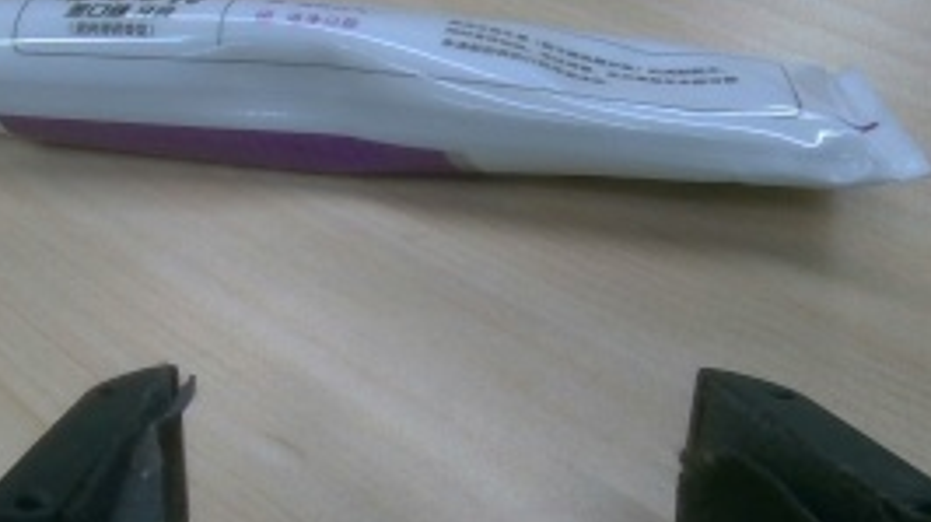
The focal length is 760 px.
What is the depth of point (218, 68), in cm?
14.8
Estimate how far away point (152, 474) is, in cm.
8.4
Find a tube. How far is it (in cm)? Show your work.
Position in the image: (393, 89)
Edge pixels: (402, 172), (418, 15)
Size in pixels = √((418 - 402)² + (172 - 15)²) = 158 px
Actual size ≈ 2.9 cm
Distance from the camera = focal length · actual size / size in pixels = 760 · 2.9 / 158 = 13.9 cm
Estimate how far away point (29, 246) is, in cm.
16.6
